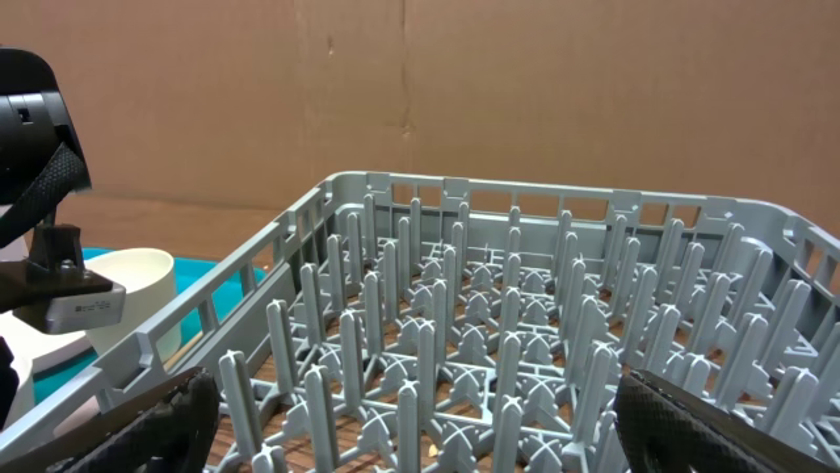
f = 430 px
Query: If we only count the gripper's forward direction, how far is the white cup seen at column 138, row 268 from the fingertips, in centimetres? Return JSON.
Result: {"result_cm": 22.2}
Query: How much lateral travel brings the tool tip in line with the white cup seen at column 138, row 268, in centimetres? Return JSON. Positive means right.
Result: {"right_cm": -22.3}
